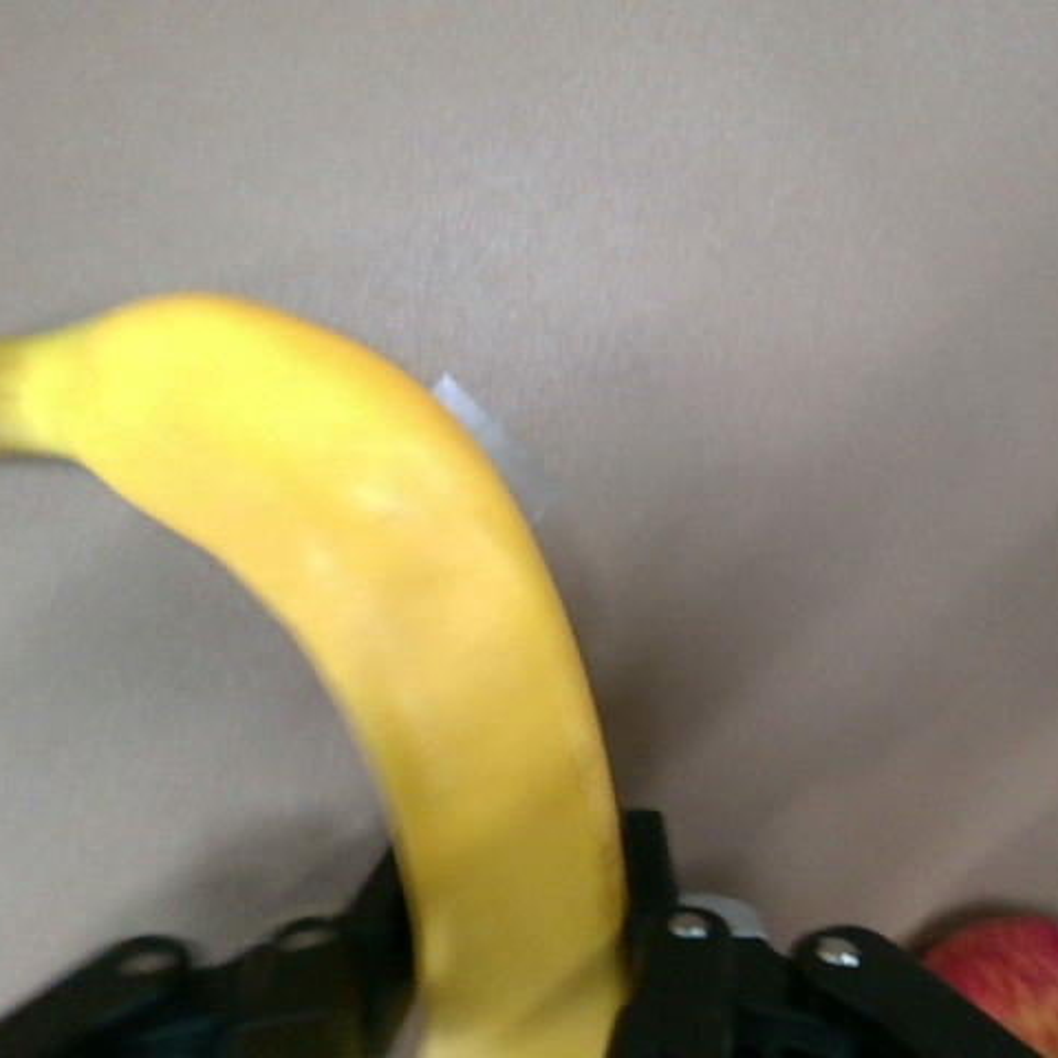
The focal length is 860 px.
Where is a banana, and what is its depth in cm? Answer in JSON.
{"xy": [243, 424], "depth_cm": 11.9}
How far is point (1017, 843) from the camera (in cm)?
17.4
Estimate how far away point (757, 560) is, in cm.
16.2
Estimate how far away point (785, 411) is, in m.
0.161
